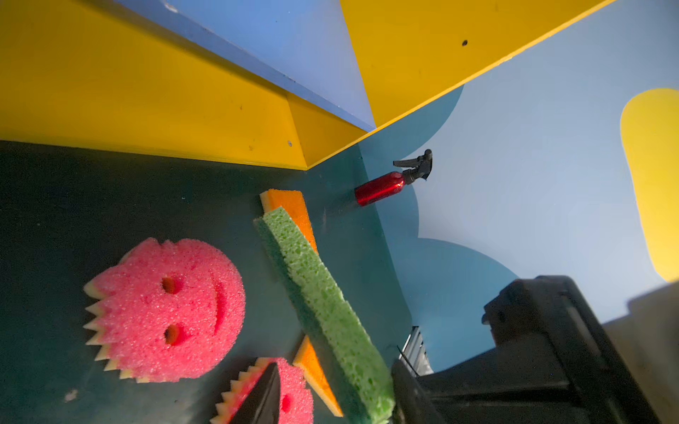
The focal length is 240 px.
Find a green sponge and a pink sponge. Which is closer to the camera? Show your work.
Green sponge: at (354, 368), depth ≈ 8.6 cm
Pink sponge: at (168, 311), depth ≈ 17.0 cm
Comparison: 8.6 < 17.0
Closer: green sponge
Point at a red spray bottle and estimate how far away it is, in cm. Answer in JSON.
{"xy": [385, 186], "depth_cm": 54.1}
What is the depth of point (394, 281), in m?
0.648
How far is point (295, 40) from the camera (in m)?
0.200
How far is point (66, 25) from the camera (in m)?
0.180
